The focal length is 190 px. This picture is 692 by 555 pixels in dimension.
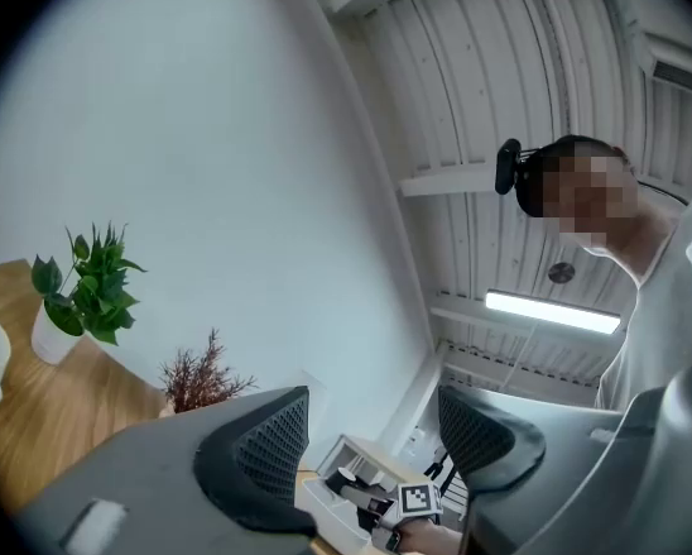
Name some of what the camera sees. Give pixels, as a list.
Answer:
- pale tray (342, 506)

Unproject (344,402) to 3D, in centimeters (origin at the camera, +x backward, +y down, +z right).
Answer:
(-169.2, 124.5, -4.5)

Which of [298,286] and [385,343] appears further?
[385,343]

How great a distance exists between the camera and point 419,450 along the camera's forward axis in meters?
2.507

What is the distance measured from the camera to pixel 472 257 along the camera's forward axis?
1.840 metres

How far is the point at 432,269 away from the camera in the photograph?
7.552 feet

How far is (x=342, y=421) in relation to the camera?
5.555 feet

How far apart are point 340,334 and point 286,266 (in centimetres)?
74.1

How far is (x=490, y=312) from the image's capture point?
1.961 meters

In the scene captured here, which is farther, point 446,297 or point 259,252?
point 446,297

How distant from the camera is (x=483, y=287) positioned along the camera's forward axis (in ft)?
6.519

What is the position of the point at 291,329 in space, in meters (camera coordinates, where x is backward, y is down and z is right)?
(-1.288, 0.355, -0.385)

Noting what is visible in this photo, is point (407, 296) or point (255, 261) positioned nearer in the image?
point (255, 261)

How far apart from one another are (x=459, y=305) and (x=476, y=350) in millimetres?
1354

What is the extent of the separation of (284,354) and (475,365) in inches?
129.91

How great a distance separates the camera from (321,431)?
4.967ft

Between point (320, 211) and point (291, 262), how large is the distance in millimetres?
416

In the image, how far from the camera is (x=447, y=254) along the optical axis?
2.050 metres
